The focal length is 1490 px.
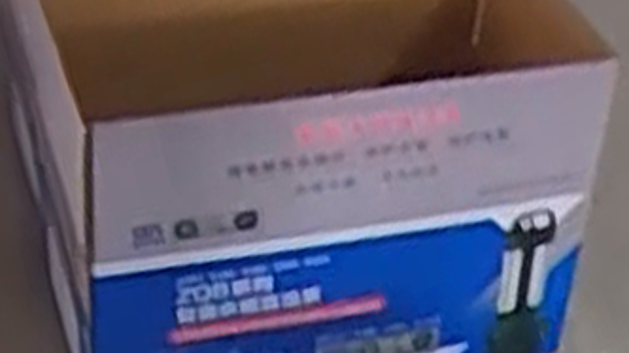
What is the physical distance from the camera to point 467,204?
1.108 meters

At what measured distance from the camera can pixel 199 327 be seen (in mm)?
1094

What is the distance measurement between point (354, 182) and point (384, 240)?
0.067m

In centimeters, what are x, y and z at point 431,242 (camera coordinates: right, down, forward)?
(8.7, 4.9, 112.2)

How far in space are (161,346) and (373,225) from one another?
17.8 cm

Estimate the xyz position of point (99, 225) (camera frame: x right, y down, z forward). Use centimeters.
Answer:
(-14.7, 3.4, 101.4)

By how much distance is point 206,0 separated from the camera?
112.3 centimetres

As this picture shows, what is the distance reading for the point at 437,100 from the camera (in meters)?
1.046

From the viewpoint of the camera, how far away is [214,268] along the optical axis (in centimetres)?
105.9

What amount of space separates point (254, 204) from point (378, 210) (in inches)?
3.99

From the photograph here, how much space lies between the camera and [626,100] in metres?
1.565

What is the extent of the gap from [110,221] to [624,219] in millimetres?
581

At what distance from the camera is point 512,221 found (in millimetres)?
1141

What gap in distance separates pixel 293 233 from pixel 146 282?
11.1cm

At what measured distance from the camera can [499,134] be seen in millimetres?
1085

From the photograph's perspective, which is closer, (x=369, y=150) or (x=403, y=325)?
(x=369, y=150)

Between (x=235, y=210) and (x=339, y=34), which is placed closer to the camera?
(x=235, y=210)

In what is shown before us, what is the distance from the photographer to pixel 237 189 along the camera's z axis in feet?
3.342

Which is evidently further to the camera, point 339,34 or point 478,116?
point 339,34

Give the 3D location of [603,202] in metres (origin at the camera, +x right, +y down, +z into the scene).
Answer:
(0.267, 0.025, 1.416)

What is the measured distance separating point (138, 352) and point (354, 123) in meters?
0.234
